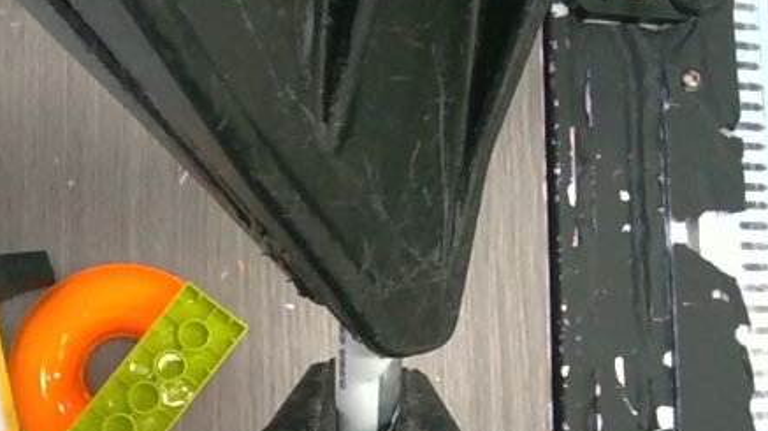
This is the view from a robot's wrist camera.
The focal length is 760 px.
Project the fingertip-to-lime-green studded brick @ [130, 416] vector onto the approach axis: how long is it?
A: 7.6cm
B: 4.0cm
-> A
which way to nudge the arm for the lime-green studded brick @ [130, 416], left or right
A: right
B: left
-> B
